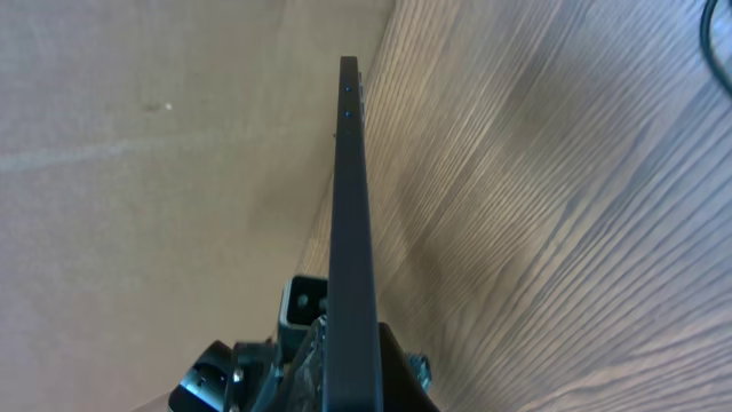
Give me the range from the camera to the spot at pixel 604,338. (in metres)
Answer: The camera is 0.321 m from the spot at pixel 604,338.
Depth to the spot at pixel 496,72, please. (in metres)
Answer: Somewhere near 0.327 m.
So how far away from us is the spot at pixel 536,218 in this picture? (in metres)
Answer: Close to 0.337 m.
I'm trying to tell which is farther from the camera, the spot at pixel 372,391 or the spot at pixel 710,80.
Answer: The spot at pixel 710,80 is deeper.
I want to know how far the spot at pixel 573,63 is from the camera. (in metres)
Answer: 0.281 m from the camera.
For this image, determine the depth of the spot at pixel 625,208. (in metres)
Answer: The spot at pixel 625,208 sits about 0.283 m away.
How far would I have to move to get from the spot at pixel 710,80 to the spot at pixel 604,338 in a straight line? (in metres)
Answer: Somewhere around 0.215 m.
